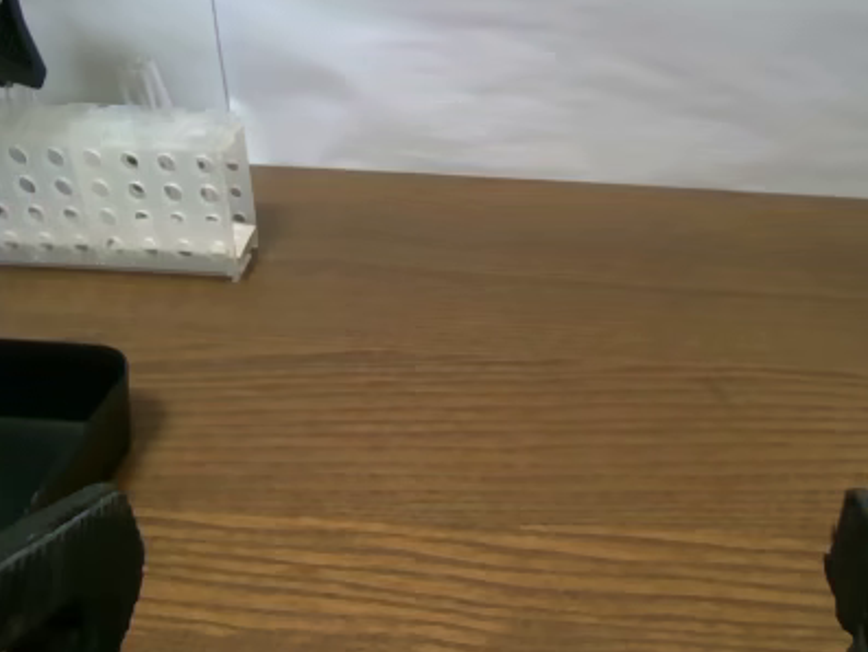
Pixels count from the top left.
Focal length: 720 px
To center on the white perforated plastic rack at (79, 184), the arm must translate left.
The forward offset of the white perforated plastic rack at (79, 184) from the gripper's fingertips along the gripper's pointing direction is 34 centimeters.
